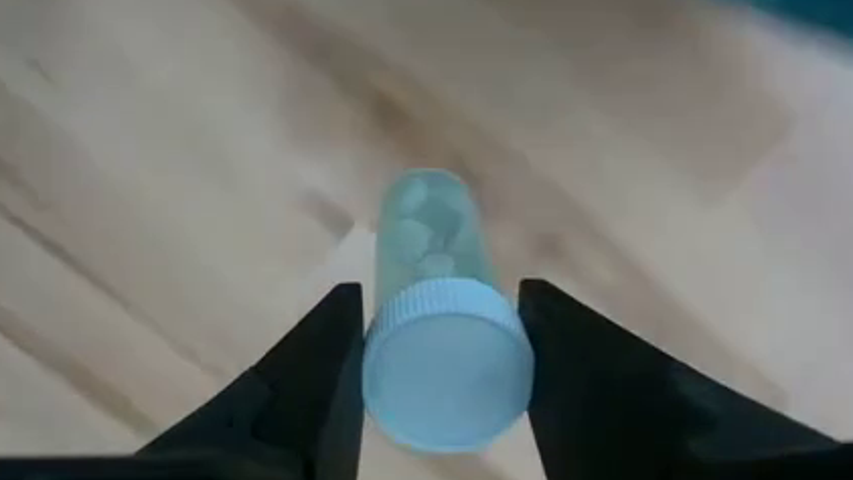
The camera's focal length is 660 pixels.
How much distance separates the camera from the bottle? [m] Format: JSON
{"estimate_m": 0.093}
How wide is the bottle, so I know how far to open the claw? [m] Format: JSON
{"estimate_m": 0.020}
